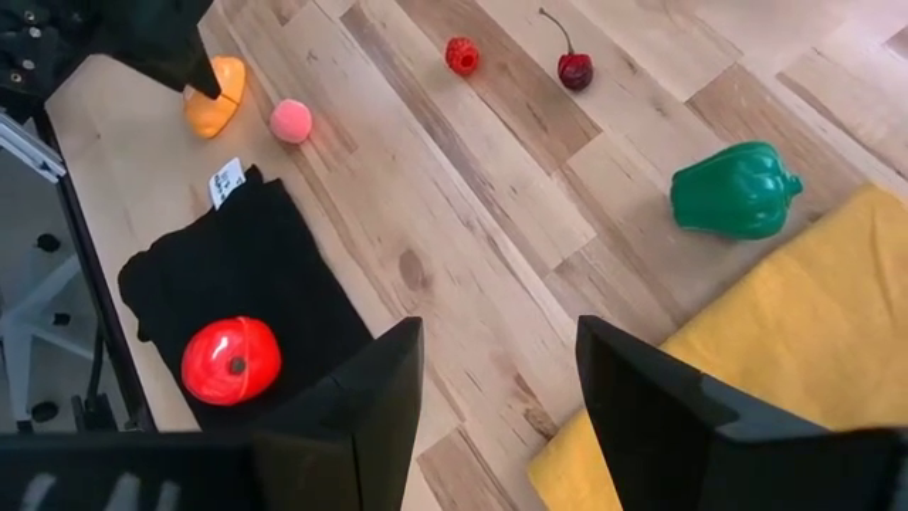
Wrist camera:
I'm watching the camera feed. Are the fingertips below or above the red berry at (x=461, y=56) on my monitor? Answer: below
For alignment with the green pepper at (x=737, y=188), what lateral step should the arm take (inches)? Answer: right by 4.8 inches
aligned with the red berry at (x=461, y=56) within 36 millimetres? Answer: nope
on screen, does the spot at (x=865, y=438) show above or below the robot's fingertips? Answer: below
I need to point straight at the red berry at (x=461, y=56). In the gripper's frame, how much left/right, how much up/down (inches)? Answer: left by 0.5 inches, then up by 2.9 inches
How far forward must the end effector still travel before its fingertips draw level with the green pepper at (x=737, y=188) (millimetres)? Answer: 123 millimetres
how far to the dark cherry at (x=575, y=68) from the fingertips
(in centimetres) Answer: 23.4 centimetres
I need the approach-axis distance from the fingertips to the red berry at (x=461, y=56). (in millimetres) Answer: 247 millimetres
